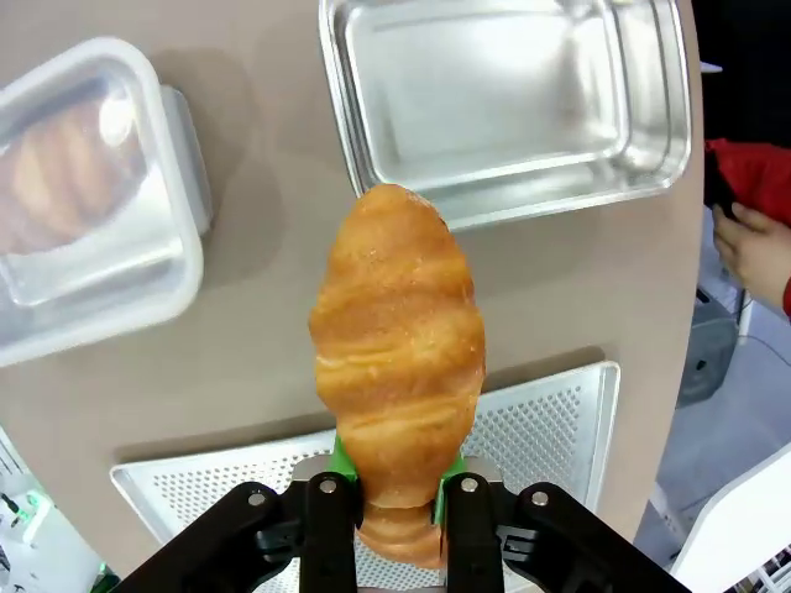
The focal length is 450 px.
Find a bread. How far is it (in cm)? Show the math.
Pixel: (397, 324)
Edges: (318, 387), (483, 366)
Span in pixels = √((483 − 318)² + (387 − 366)²) = 166 px
True span ≈ 4.3 cm
Distance = focal length × true span ÷ span in pixels = 450 × 4.3 ÷ 166 = 11.7 cm
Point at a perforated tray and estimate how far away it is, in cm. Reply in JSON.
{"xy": [545, 429], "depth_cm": 33.6}
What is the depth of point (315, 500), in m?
0.095
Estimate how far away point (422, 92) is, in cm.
22.1
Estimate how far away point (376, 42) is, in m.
0.206
